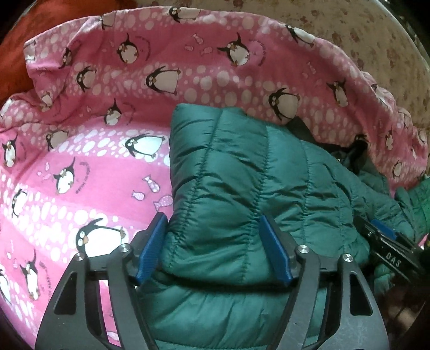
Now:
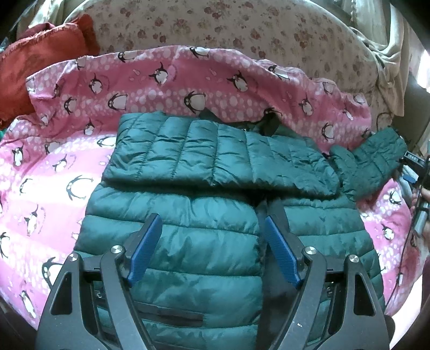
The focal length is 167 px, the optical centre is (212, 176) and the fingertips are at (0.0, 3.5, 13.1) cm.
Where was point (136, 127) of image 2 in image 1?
[222, 135]
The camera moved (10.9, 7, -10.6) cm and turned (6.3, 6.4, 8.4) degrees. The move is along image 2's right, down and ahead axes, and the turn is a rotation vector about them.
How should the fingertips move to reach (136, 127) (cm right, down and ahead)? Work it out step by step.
Match in image 1: (222, 135)
Lens distortion: too large to triangulate
Estimated depth ≈ 24.0 cm
Right of the camera ≈ -12.4 cm
Down from the camera ≈ -8.0 cm
Offset = (right, down, depth) - fingertips = (-12.4, -8.0, 24.0) - (0.0, 3.5, 13.1) = (-12.4, -11.5, 10.9) cm
Between the fingers? no
